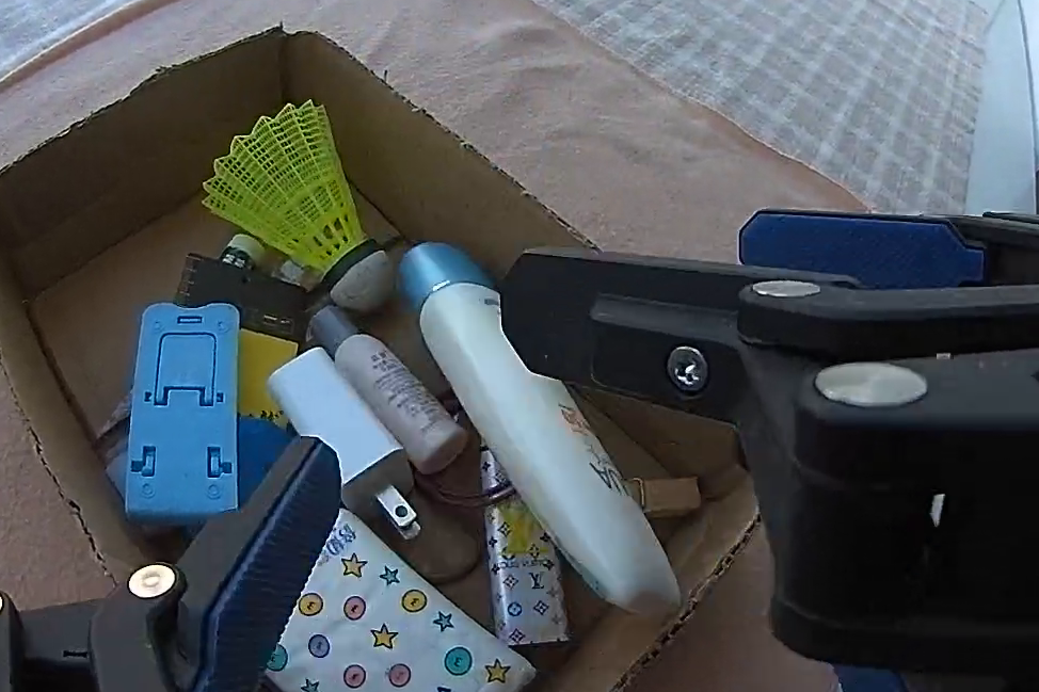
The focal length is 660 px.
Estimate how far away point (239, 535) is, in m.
0.079
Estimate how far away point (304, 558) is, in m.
0.091
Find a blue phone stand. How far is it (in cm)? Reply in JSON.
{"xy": [180, 411], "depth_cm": 18.1}
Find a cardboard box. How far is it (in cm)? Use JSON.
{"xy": [15, 245], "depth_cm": 19.7}
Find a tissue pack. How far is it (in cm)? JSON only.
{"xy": [388, 661], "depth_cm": 15.1}
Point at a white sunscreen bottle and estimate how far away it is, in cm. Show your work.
Location: (538, 427)
Edges: (497, 459), (577, 406)
Span in the image = √((577 − 497)² + (459 − 406)²) = 96 px
Physical span ≈ 2.7 cm
Depth = focal length × physical span / span in the image = 660 × 2.7 / 96 = 18.6 cm
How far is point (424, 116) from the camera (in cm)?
23.8
